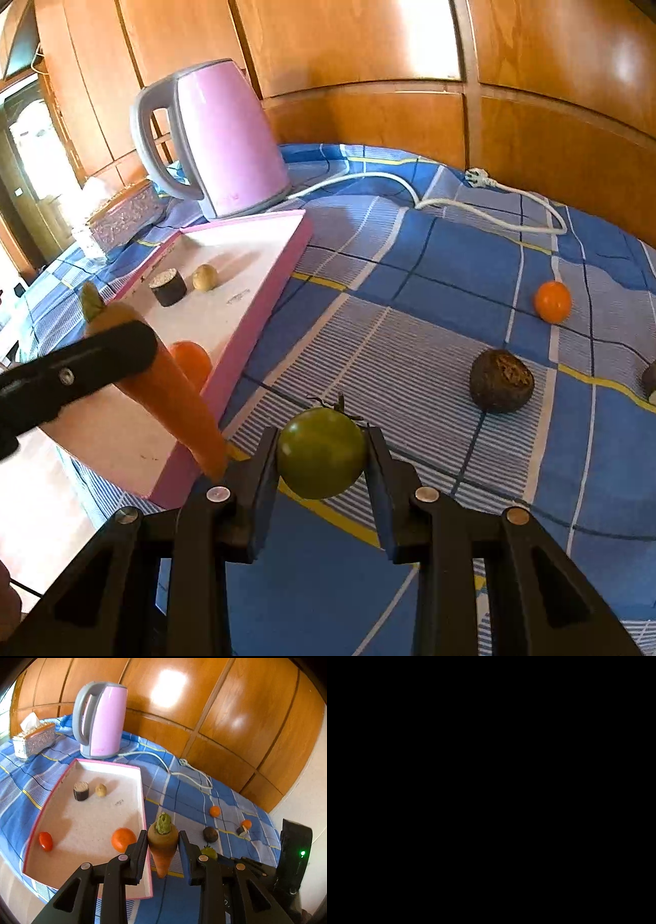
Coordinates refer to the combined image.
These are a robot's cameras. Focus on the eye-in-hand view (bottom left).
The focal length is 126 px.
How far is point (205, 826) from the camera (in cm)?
31.2
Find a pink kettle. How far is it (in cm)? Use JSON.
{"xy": [99, 719], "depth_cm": 25.5}
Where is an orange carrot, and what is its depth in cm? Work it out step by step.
Position in the image: (163, 848)
Edge pixels: (149, 845), (177, 845)
Size in the image = 177 - 149 = 28 px
Real size ≈ 2.5 cm
Depth = focal length · real size / size in the image = 126 · 2.5 / 28 = 11.2 cm
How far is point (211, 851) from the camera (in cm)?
16.3
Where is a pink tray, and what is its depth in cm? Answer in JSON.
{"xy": [140, 799], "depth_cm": 25.2}
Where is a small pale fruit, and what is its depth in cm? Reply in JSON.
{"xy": [100, 790], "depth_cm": 23.1}
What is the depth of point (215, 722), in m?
0.415
